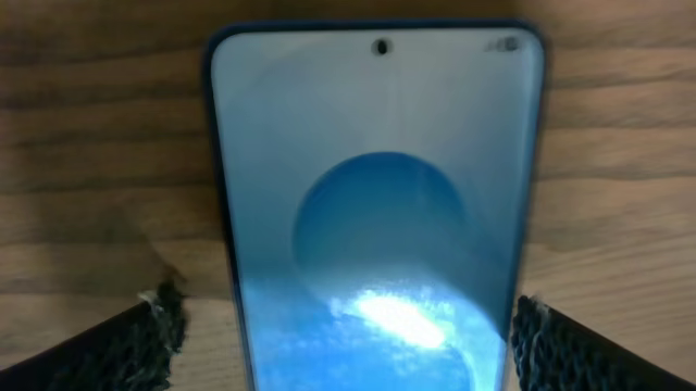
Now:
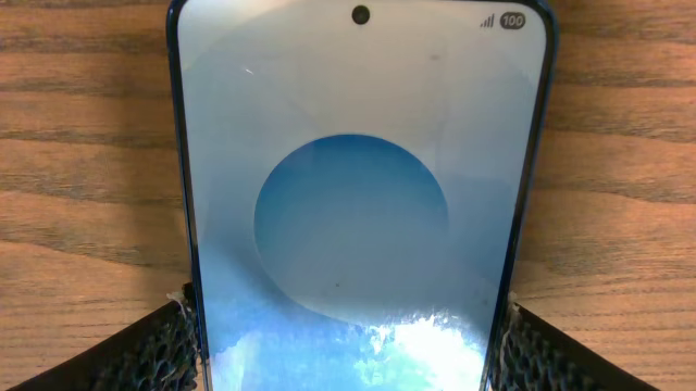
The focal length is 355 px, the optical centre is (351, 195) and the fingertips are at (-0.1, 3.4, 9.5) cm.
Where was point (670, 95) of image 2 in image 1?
[632, 91]
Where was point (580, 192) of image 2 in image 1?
[570, 180]
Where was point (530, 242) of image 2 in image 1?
[531, 228]
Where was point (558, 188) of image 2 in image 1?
[552, 178]
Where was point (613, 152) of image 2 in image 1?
[594, 143]
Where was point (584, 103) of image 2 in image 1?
[568, 104]
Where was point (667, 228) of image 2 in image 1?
[640, 202]
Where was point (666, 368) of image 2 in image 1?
[646, 319]
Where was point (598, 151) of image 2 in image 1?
[582, 143]
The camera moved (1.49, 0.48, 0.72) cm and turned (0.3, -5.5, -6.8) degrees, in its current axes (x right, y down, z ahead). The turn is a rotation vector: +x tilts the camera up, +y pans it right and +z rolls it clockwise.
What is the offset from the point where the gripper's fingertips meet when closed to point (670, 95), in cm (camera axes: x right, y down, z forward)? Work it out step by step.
Same point in image 1: (632, 91)
Lens distortion: small
Corrected for the turn = (632, 91) rotated by (-0.3, 5.5, 6.8) degrees = (703, 123)
Disparity in x = 703 - 670 = 33 px
Pixels from centre = 703 - 351 = 352 px
Depth = (focal length * move right - pixels from centre * move ahead) / disparity = (355 * 1.49 - 352 * 0.72) / 33 = (528.95 - 253.44) / 33 = 275.51 / 33 = 8.3 cm
Right of the camera = (x - centre x) * depth / focal length = (670 - 351) * 8.3 / 355 = 7.5 cm
Down from the camera = (y - centre y) * depth / focal length = (95 - 195) * 8.3 / 355 = -2.3 cm
Offset = (right, down, depth) - fingertips = (7.5, -2.3, 8.3) - (-0.1, 3.4, 9.5) = (7.6, -5.7, -1.2) cm
Would closing now pinch that exact spot? no
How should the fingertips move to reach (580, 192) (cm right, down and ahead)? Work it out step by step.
Same point in image 1: (570, 180)
Lens distortion: small
Corrected for the turn = (570, 180) rotated by (-0.3, 5.5, 6.8) degrees = (620, 211)
Disparity in x = 620 - 580 = 40 px
Pixels from centre = 620 - 351 = 269 px
Depth = (focal length * move right - pixels from centre * move ahead) / disparity = (355 * 1.49 - 269 * 0.72) / 40 = (528.95 - 193.68) / 40 = 335.27 / 40 = 8.4 cm
Right of the camera = (x - centre x) * depth / focal length = (580 - 351) * 8.4 / 355 = 5.4 cm
Down from the camera = (y - centre y) * depth / focal length = (192 - 195) * 8.4 / 355 = -0.1 cm
Offset = (right, down, depth) - fingertips = (5.4, -0.1, 8.4) - (-0.1, 3.4, 9.5) = (5.5, -3.5, -1.1) cm
Would closing now pinch that exact spot? no
